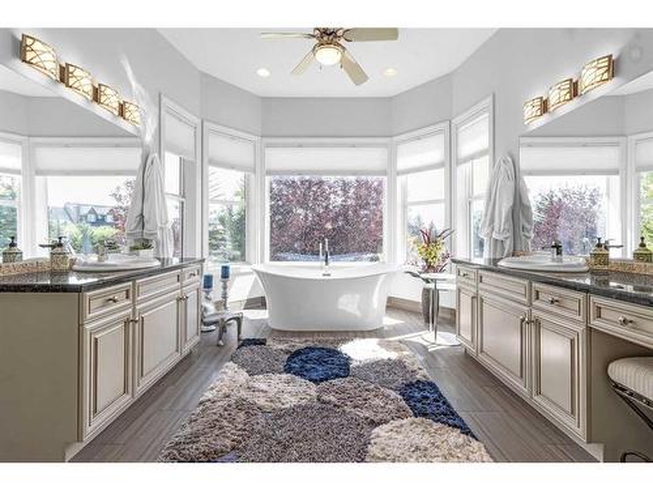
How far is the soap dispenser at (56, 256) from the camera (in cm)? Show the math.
Opposite edges: (52, 242), (65, 271)
Real size: about 19.3 cm
Apparent size = sqrt((65 - 52)^2 + (271 - 242)^2) = 32 px
Focal length: about 380 px
Depth = focal length * real size / apparent size = 380 * 19.3 / 32 = 229.2 cm
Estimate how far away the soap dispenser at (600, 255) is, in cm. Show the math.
Opposite edges: (599, 237), (599, 269)
Real size: about 19.3 cm
Apparent size = 269 - 237 = 32 px
Depth = focal length * real size / apparent size = 380 * 19.3 / 32 = 229.2 cm
